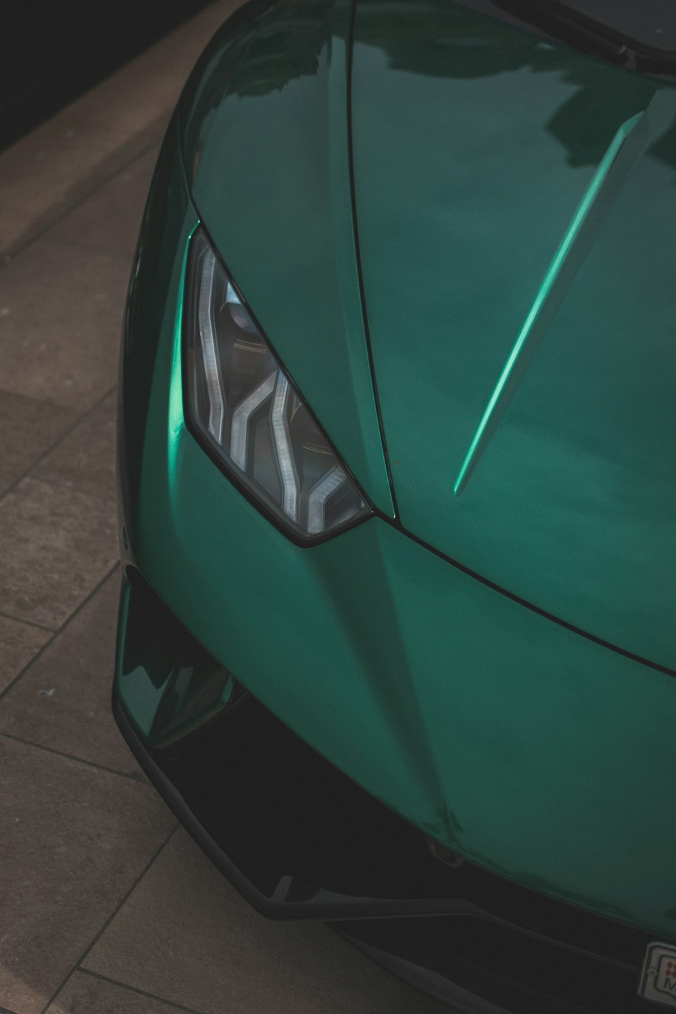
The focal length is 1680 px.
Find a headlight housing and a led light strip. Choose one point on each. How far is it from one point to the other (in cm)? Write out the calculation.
Headlight housing: pixel (257, 411), depth ~ 246.1 cm
Led light strip: pixel (210, 347), depth ~ 252.1 cm
Difference in the image plane ~ 12.4 cm
Depth difference = 252.1 - 246.1 = 6.0 cm
Straight-line distance = sqrt(difference in the image plane**2 + depth difference**2) = sqrt(12.4**2 + 6.0**2) = 13.8 cm
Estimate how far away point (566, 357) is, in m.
2.40
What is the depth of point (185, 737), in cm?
247.3
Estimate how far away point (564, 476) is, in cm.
231.7
